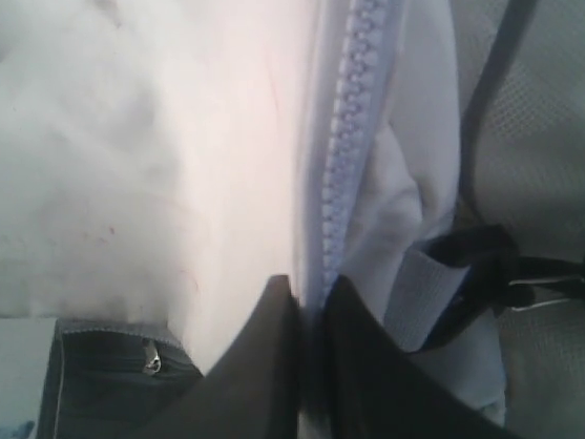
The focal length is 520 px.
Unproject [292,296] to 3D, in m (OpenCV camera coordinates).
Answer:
(0.000, 0.016, 0.106)

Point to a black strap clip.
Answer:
[486, 278]

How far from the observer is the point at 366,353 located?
0.276ft

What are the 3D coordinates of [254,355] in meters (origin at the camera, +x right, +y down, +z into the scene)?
(-0.006, 0.022, 0.086)

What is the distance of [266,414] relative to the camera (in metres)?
0.069

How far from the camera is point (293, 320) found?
0.099m

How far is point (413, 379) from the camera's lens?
0.077 m

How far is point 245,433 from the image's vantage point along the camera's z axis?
64 millimetres

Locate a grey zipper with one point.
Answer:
(345, 120)

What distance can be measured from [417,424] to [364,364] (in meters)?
0.017

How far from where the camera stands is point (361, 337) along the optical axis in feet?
0.291

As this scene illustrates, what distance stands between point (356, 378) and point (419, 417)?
13mm

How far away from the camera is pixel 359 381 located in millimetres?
76

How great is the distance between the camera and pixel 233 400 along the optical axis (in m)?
0.073
